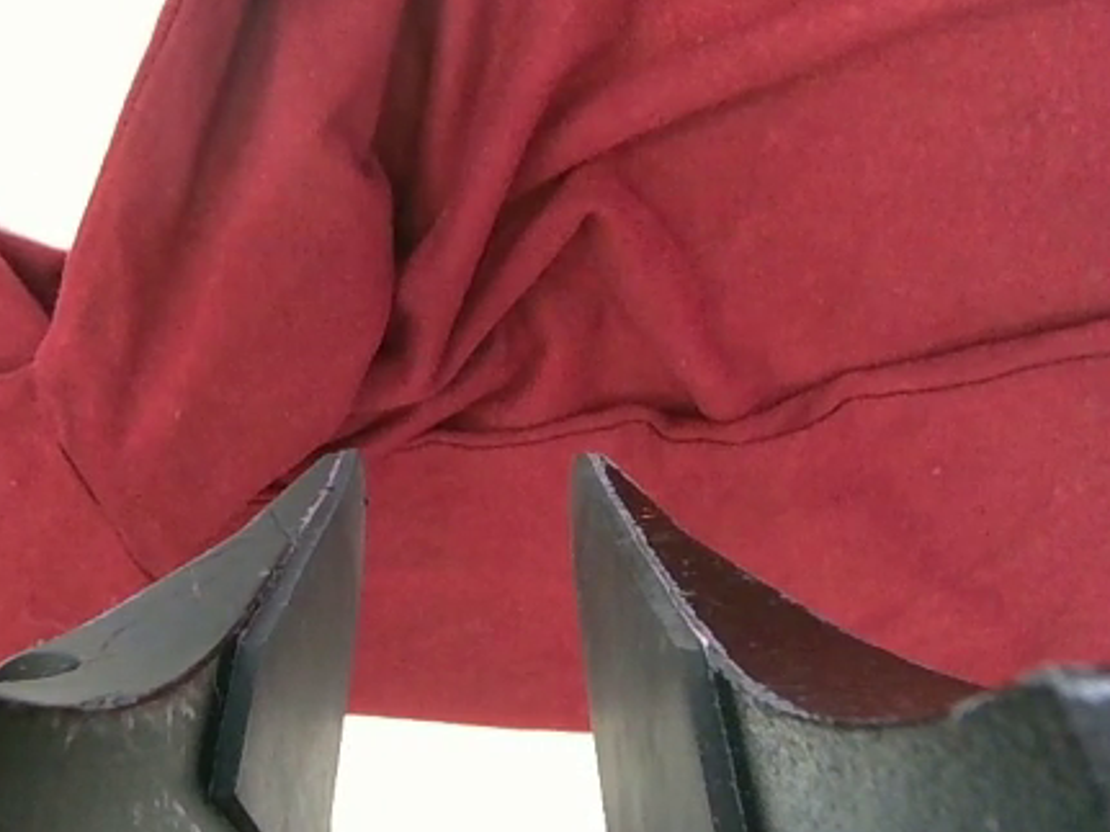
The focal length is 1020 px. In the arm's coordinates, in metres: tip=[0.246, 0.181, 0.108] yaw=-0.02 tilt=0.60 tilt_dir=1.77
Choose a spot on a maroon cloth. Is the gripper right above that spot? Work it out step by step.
Maroon cloth: pixel (748, 109)
Spot straight below the gripper: (528, 317)
Offset right in the image ≈ 0.047 m
Offset up in the image ≈ 0.049 m
Image right, in the arm's axes = (cos(yaw), sin(yaw)) = (cos(-0.02), sin(-0.02)) = (1.000, -0.020)
Image up, in the arm's axes = (-sin(yaw), cos(yaw)) = (0.020, 1.000)
Move = offset right × image right + offset up × image up = 0.047 × (1.000, -0.020) + 0.049 × (0.020, 1.000) = (0.048, 0.048) m
New position = tip + move = (0.246, 0.181) + (0.048, 0.048) = (0.294, 0.229) m
Distance to move = √(0.048² + 0.048²) = 0.068 m
Lined up (within 0.02 m)? 0.068 ≥ 0.02, so no
